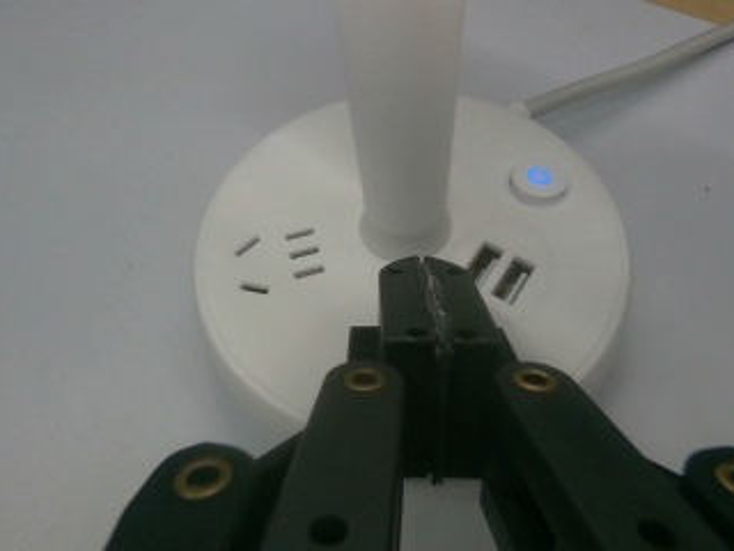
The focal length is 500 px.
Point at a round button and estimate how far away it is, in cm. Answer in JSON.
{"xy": [537, 184], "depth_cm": 13.6}
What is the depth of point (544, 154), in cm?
14.5
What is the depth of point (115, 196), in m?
0.187
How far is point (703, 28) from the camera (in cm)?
22.3
